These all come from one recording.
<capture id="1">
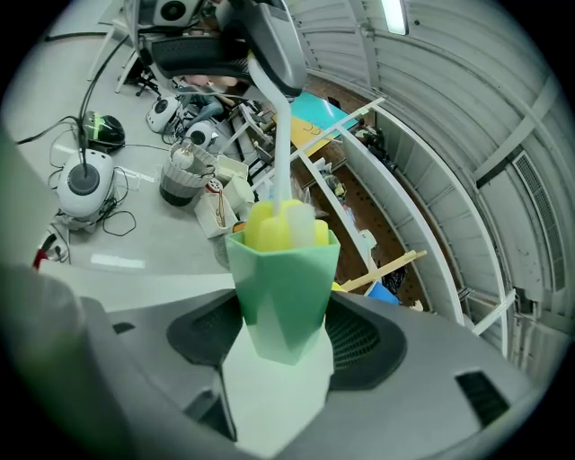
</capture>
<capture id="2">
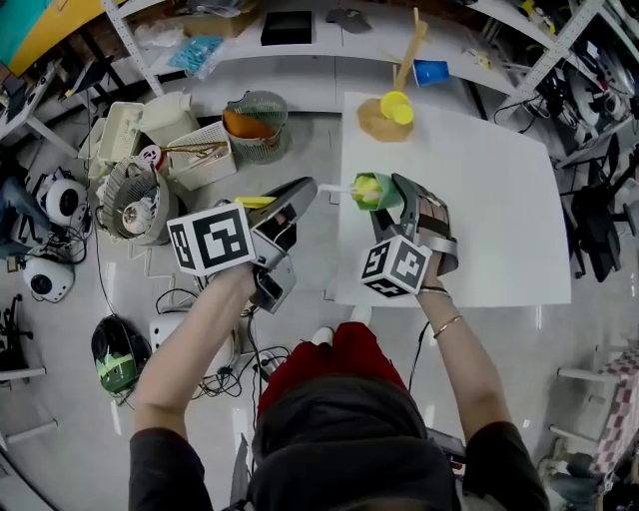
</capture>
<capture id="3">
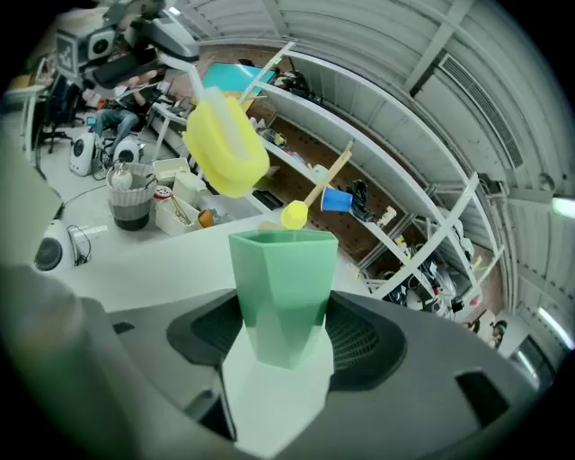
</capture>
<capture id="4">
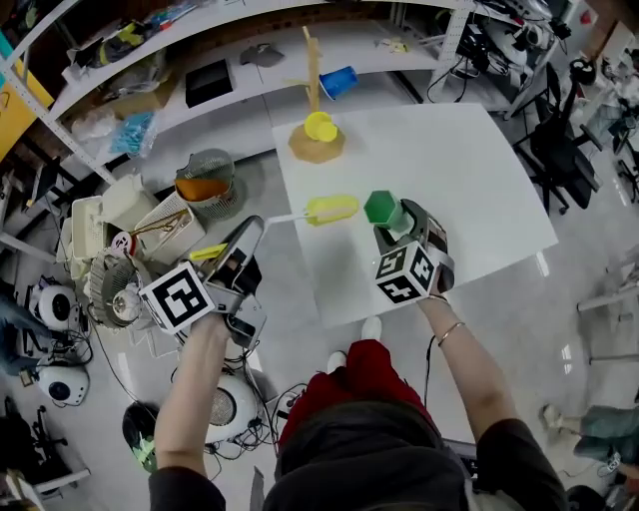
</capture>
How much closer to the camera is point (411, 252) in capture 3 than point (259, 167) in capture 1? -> 104.3 centimetres.
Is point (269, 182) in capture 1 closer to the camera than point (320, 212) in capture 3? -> Yes.
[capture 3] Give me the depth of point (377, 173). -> 110.3 centimetres.
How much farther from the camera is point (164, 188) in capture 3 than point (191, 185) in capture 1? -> 20.5 centimetres.
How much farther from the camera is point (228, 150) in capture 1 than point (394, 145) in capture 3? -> 109.5 centimetres.
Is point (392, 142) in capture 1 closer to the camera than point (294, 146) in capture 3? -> Yes.
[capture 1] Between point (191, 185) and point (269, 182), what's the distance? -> 72.4 centimetres.
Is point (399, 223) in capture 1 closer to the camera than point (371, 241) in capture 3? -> Yes.
